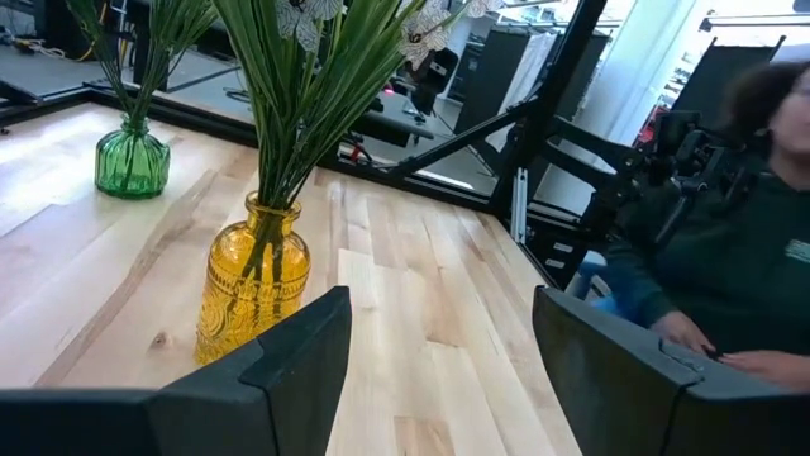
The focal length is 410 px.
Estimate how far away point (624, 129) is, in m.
3.589
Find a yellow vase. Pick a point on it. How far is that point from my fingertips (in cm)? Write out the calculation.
Where the fingertips would meet: at (446, 304), depth ~ 11.0 cm
Yellow vase: at (260, 252), depth ~ 24.6 cm
Forward = object depth - fingertip depth = 24.6 - 11.0 = 13.6 cm
Right of the fingertips ~ -9.9 cm
Down from the fingertips ~ -0.7 cm
Distance = sqrt(forward**2 + right**2 + down**2) = sqrt(13.6**2 + (-9.9)**2 + (-0.7)**2) = 16.8 cm
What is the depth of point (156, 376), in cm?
26.5
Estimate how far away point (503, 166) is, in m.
0.805
